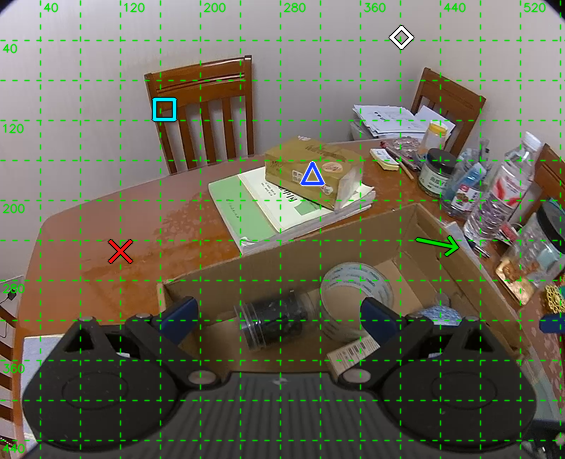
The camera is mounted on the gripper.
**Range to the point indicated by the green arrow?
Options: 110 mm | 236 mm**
236 mm

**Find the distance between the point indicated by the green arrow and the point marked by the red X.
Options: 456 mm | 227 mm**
456 mm

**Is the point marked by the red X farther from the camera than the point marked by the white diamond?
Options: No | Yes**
No

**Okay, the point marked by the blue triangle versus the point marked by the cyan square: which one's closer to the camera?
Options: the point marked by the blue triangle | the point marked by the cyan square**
the point marked by the blue triangle

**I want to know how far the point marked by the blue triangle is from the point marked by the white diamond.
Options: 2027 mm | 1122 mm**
1122 mm

